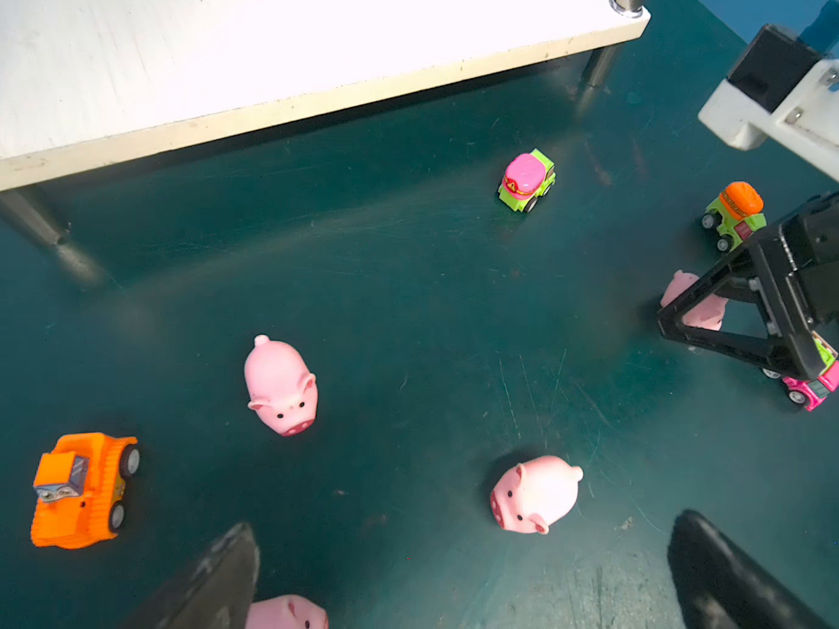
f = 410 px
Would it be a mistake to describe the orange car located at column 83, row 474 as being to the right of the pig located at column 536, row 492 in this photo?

yes

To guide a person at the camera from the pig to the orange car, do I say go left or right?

left

